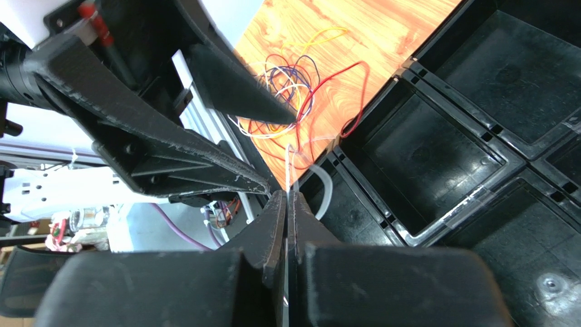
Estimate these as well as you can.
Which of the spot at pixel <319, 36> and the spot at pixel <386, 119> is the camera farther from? spot at pixel <319, 36>
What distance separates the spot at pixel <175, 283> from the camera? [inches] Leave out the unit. 1.3
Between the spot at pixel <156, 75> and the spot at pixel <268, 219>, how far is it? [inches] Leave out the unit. 5.1
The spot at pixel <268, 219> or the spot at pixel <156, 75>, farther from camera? spot at pixel <156, 75>
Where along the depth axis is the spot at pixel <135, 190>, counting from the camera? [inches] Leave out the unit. 7.0
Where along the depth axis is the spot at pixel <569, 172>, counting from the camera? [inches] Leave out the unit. 10.6
